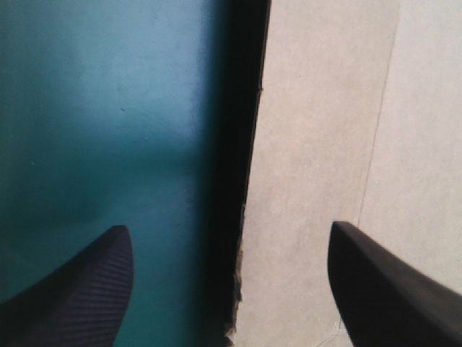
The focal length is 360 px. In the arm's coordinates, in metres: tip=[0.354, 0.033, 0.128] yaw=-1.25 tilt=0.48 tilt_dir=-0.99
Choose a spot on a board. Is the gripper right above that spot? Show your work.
Board: at (325, 144)
Spot straight below the gripper: (184, 204)
Offset right in the picture ~ 0.071 m
Offset up in the picture ~ 0.021 m
Picture right, in the arm's axes = (cos(yaw), sin(yaw)) = (cos(-1.25), sin(-1.25)) = (0.315, -0.949)
Picture up, in the arm's axes = (-sin(yaw), cos(yaw)) = (0.949, 0.315)
Move = offset right * picture right + offset up * picture up = 0.071 * (0.315, -0.949) + 0.021 * (0.949, 0.315) = (0.042, -0.061) m
Goal = tip + move = (0.354, 0.033) + (0.042, -0.061) = (0.396, -0.028) m
Length of the move = sqrt(0.042**2 + (-0.061)**2) = 0.074 m
Lined up (within 0.02 m)? 0.074 >= 0.02, so no
